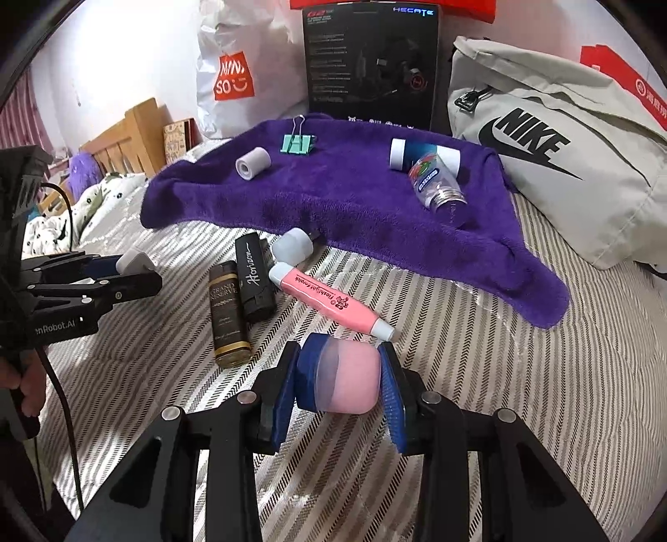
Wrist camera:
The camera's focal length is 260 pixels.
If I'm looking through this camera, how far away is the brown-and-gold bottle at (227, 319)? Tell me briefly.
0.141 m or so.
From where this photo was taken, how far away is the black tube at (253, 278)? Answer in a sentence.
The black tube at (253, 278) sits about 0.161 m away.
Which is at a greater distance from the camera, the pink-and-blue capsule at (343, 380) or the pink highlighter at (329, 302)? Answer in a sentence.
The more distant is the pink highlighter.
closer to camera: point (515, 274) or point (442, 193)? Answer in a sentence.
Point (515, 274) is the nearer one.
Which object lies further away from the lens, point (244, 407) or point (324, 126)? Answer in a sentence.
Point (324, 126) is farther.
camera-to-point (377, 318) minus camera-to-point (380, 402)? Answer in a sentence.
That's about 0.022 m.
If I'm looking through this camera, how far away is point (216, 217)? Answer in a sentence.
It's about 0.210 m away.
